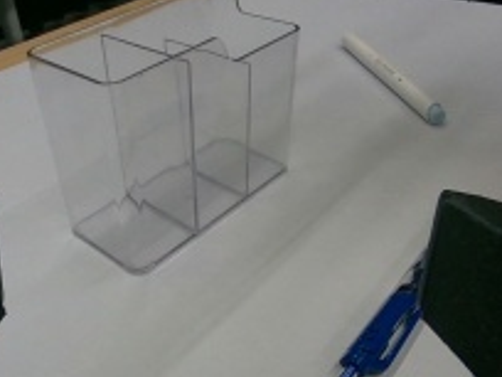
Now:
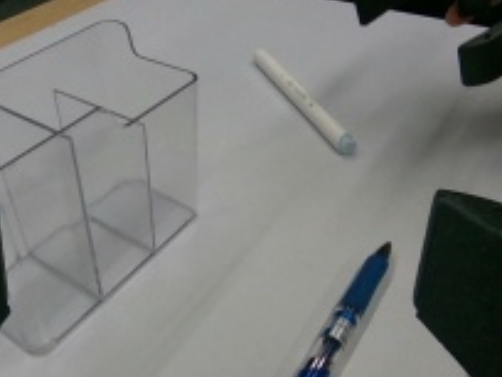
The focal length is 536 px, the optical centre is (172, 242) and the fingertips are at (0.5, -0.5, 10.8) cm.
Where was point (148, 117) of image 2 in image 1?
[253, 57]
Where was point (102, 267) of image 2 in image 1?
[200, 205]
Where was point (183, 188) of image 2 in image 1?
[276, 145]
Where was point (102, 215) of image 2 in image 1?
[199, 164]
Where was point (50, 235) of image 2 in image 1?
[153, 177]
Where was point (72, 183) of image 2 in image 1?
[184, 108]
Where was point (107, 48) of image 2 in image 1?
[214, 5]
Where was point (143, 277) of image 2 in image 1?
[237, 216]
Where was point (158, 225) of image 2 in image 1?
[251, 175]
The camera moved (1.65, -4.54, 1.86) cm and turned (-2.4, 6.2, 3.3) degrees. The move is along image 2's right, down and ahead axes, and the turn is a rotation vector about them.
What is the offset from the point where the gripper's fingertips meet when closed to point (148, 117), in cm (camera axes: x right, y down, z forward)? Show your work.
In image 1: (253, 57)
Lens distortion: small
Without the rotation = (253, 57) rotated by (2.4, -6.2, -3.3) degrees = (184, 31)
Shift in y = 31 − 117 = -86 px
Pixels from centre = 31 − 242 = -211 px
Depth = (focal length × move down − pixels from centre × move ahead) / shift = (536 × (-4.54) − (-211) × 1.86) / (-86) = (-2433.44 − (-392.46)) / (-86) = -2040.98 / (-86) = 23.7 cm
Right of the camera = (x − centre x) × depth / focal length = (148 − 172) × 23.7 / 536 = -1.1 cm
Down from the camera = (y − centre y) × depth / focal length = (117 − 242) × 23.7 / 536 = -5.5 cm
From the fingertips = (right, down, depth) − fingertips = (-1.1, -5.5, 23.7) − (0.5, -0.5, 10.8) = (-1.6, -5.0, 12.9) cm
Is that point where the fingertips would close? no
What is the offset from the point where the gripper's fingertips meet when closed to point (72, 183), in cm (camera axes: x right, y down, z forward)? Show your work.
In image 1: (184, 108)
Lens distortion: small
Without the rotation = (184, 108) rotated by (2.4, -6.2, -3.3) degrees = (117, 84)
Shift in y = 84 − 183 = -99 px
Pixels from centre = 84 − 242 = -158 px
Depth = (focal length × move down − pixels from centre × move ahead) / shift = (536 × (-4.54) − (-158) × 1.86) / (-99) = (-2433.44 − (-293.88)) / (-99) = -2139.56 / (-99) = 21.6 cm
Right of the camera = (x − centre x) × depth / focal length = (72 − 172) × 21.6 / 536 = -4.0 cm
Down from the camera = (y − centre y) × depth / focal length = (183 − 242) × 21.6 / 536 = -2.4 cm
From the fingertips = (right, down, depth) − fingertips = (-4.0, -2.4, 21.6) − (0.5, -0.5, 10.8) = (-4.5, -1.9, 10.8) cm
Is that point where the fingertips would close? no
